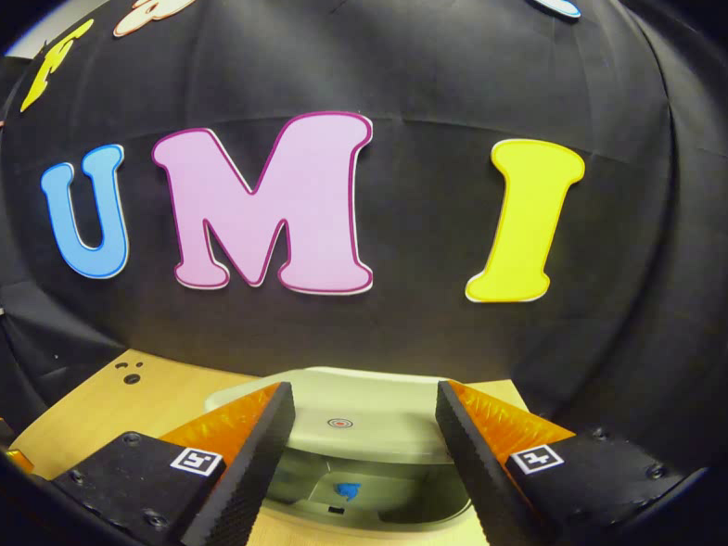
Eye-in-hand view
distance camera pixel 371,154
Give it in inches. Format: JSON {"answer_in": 14.0}
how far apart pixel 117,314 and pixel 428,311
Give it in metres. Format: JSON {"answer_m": 0.704}
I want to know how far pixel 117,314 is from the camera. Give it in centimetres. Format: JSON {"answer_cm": 52.8}
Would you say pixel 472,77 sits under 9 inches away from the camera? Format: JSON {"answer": false}
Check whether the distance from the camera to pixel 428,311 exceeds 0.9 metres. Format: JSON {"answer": false}
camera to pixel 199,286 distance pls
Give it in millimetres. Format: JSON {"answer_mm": 472}
